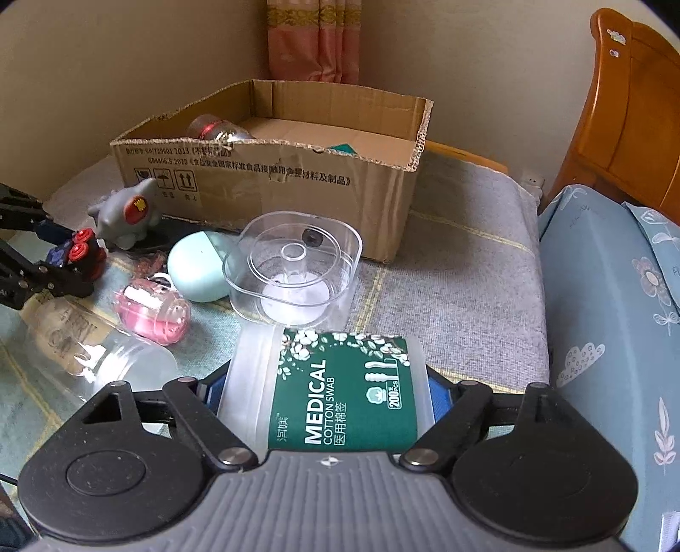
The surface at column 325, row 300 — depth?
18.1 cm

Report the depth difference of the surface at column 512, row 159 with respect to the surface at column 349, row 321.
69.0 cm

the surface at column 509, row 257 vs the surface at column 354, row 29, which is further away
the surface at column 354, row 29

Which of the two, the surface at column 330, row 483 or the surface at column 114, row 314, is further from the camera?
the surface at column 114, row 314

What is the Euclidean distance between the surface at column 330, row 483 and the surface at column 509, row 257?
25.5 cm

